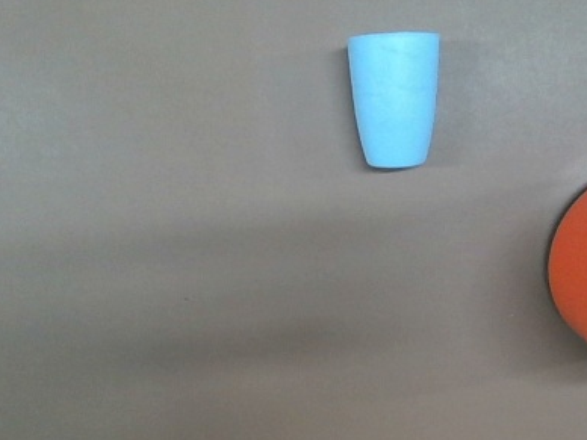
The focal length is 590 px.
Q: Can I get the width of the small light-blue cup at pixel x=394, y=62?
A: 6.8 centimetres
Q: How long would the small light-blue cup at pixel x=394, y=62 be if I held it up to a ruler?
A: 10.8 centimetres
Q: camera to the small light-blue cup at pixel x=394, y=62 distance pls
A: 45.5 centimetres
